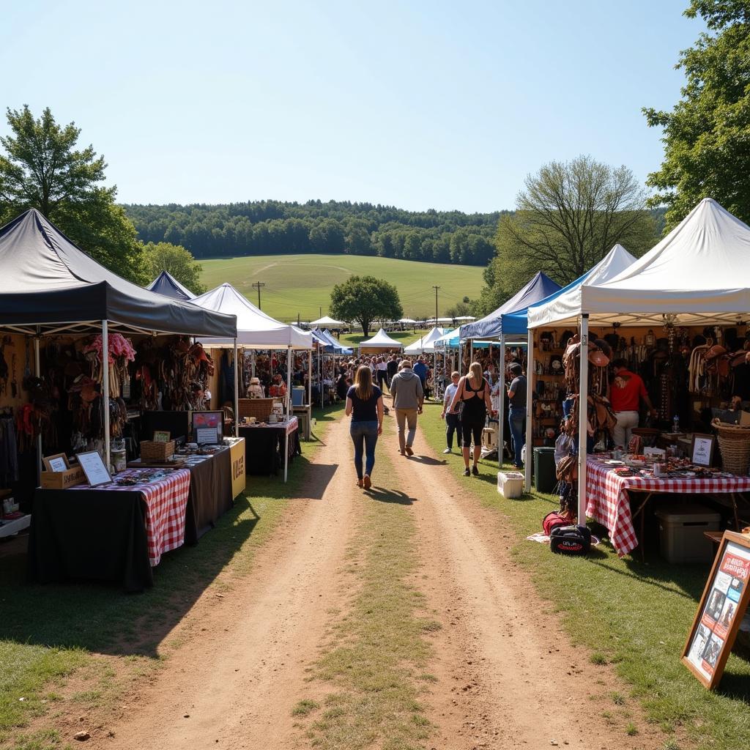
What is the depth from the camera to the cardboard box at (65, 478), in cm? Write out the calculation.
Opposite edges: (40, 482), (83, 474)
Real size parallel to the image plane ≈ 36.6 cm
Size in the image = √((83 − 40)² + (482 − 474)²) = 44 px
Focal length ≈ 640 px
Distance from the camera = focal length × real size ÷ size in the image = 640 × 36.6 ÷ 44 = 532.4 cm
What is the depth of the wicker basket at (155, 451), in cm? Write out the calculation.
Opposite edges: (140, 452), (174, 451)
Real size parallel to the image plane ≈ 36.6 cm
Size in the image = √((174 − 140)² + (452 − 451)²) = 34 px
Distance from the camera = focal length × real size ÷ size in the image = 640 × 36.6 ÷ 34 = 688.9 cm
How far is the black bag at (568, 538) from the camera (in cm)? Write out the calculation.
Opposite edges: (549, 540), (591, 540)
Real size parallel to the image plane ≈ 40.8 cm
Size in the image = 591 − 549 = 42 px
Distance from the camera = focal length × real size ÷ size in the image = 640 × 40.8 ÷ 42 = 621.7 cm
